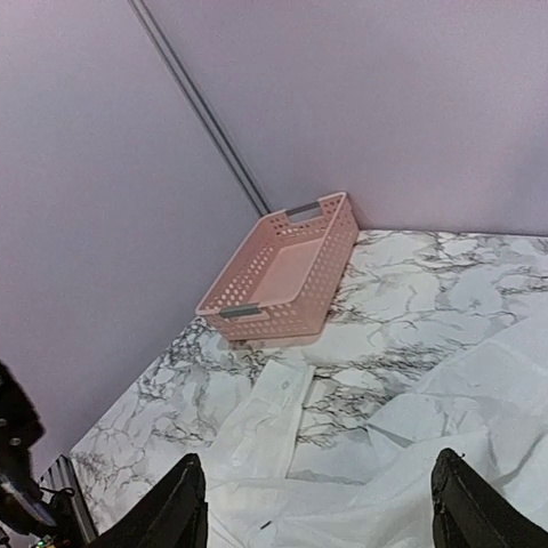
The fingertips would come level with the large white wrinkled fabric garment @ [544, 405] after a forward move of 165 mm.
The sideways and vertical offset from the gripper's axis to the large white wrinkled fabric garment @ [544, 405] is 218 mm to the right and 157 mm down.
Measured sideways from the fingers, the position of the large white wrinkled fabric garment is 218 mm to the right.
